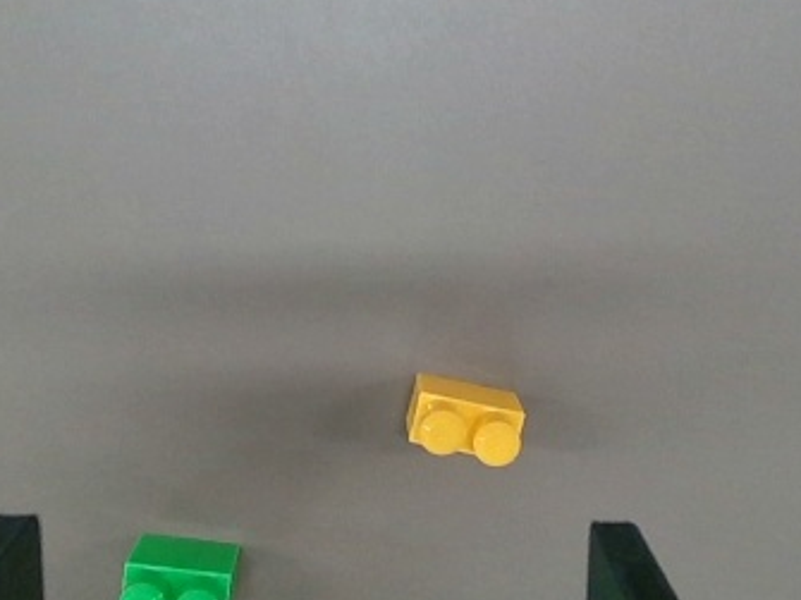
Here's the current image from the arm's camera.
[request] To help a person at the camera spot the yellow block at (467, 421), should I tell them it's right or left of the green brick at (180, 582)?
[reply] Right.
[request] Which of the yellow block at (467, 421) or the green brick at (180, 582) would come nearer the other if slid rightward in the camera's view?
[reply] The green brick.
